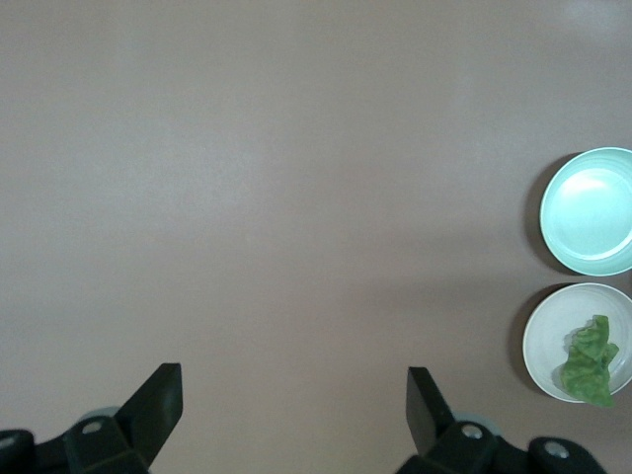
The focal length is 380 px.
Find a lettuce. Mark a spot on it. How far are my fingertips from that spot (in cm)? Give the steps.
Where the fingertips would meet: at (295, 385), depth ≈ 16.4 cm
Lettuce: at (589, 361), depth ≈ 59.9 cm
Ahead = object depth - fingertip depth = 59.9 - 16.4 = 43.5 cm
Right of the fingertips ≈ 43.7 cm
Down from the fingertips ≈ 12.8 cm
Straight-line distance = √(ahead² + right² + down²) = √(43.5² + 43.7² + 12.8²) = 63.0 cm
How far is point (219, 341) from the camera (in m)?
0.628
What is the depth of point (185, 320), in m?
0.624
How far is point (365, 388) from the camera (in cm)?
63.7
